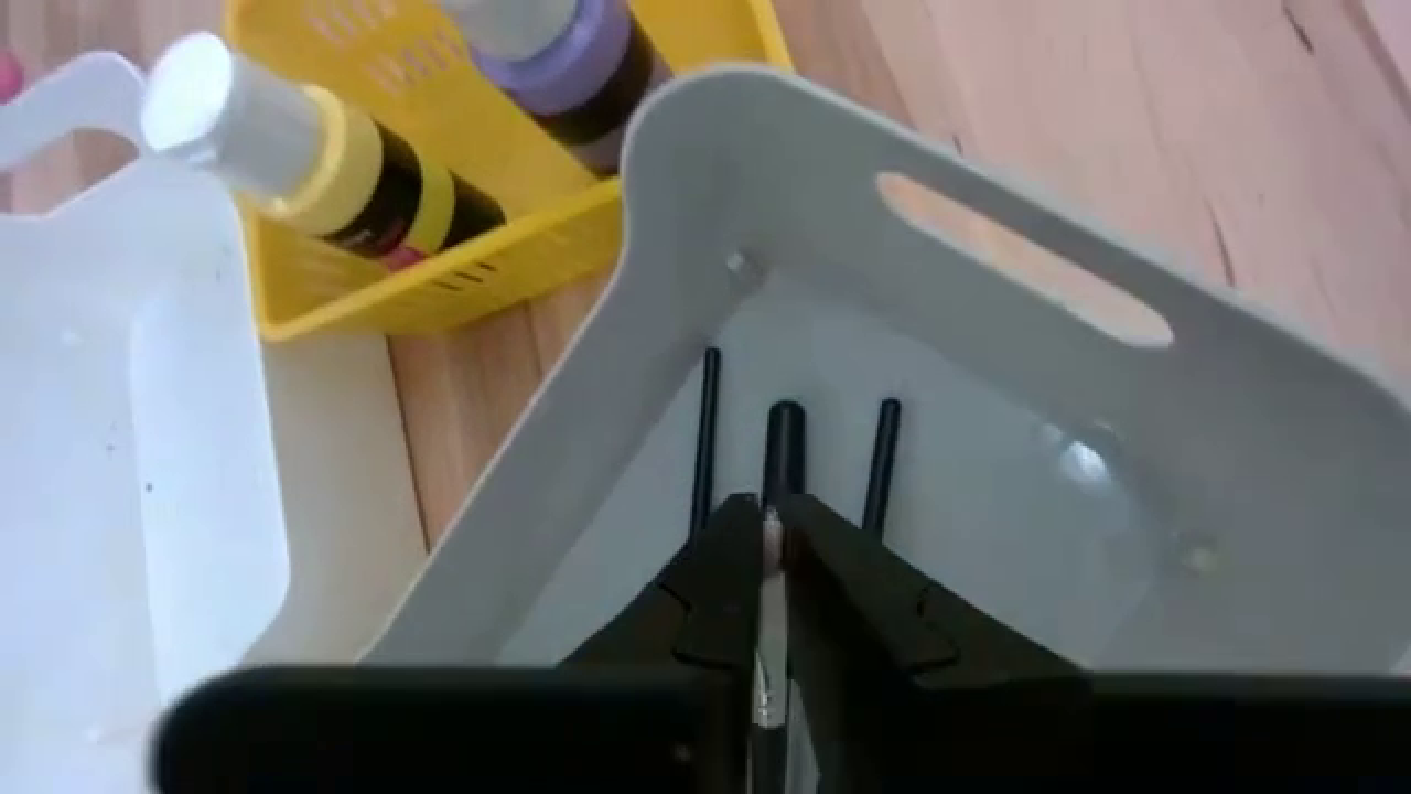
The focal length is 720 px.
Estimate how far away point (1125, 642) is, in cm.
15.7
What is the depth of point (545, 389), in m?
0.161
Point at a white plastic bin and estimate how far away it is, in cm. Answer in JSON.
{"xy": [212, 550], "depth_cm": 25.7}
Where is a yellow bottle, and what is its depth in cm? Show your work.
Pixel: (325, 168)
Edge pixels: (284, 223), (349, 107)
Apparent size = √((349 − 284)² + (223 − 107)²) = 133 px
Physical size ≈ 3.1 cm
Distance = focal length × physical size / apparent size = 720 × 3.1 / 133 = 16.8 cm
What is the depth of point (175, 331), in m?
0.281
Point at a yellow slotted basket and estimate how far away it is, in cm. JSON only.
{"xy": [375, 47], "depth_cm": 23.4}
